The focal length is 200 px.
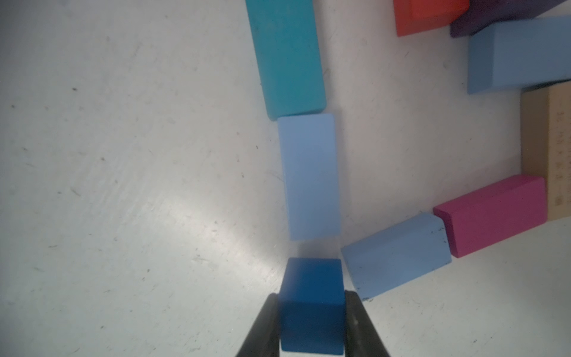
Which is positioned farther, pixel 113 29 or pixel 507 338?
pixel 507 338

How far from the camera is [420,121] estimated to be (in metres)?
0.12

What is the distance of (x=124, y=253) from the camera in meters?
0.11

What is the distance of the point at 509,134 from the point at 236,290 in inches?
7.49

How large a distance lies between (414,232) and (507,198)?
0.184ft

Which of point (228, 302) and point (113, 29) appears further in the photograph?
point (228, 302)

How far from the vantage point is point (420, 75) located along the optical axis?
0.11m

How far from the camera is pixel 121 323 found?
0.12 meters

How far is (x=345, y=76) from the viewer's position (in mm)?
105

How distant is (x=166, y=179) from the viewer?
0.345 feet

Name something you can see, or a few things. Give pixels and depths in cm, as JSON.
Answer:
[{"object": "blue cube", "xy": [312, 305], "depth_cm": 8.2}]

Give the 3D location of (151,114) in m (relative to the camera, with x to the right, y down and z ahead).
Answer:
(-0.068, -0.031, 0.099)

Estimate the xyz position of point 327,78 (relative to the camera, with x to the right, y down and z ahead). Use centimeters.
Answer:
(2.0, -5.0, 10.5)

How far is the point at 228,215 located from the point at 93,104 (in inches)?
3.20

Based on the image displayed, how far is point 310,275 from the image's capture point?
0.10 metres

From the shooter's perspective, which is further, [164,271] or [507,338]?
[507,338]

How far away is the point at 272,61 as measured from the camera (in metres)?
0.09

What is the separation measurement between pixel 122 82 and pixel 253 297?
0.13 m
